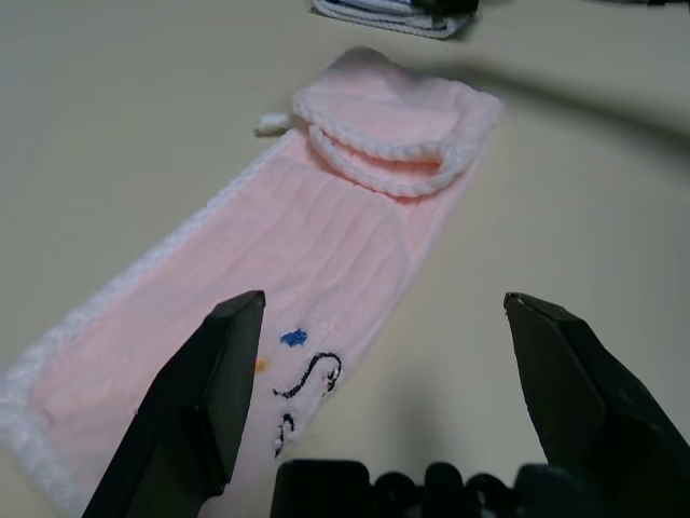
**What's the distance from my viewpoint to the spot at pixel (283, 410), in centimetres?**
About 16.1 centimetres

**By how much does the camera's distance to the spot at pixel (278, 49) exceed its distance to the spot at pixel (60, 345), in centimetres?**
About 20.4 centimetres

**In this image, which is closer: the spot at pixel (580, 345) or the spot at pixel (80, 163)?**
The spot at pixel (580, 345)

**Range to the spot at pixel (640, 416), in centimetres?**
About 7.0 centimetres

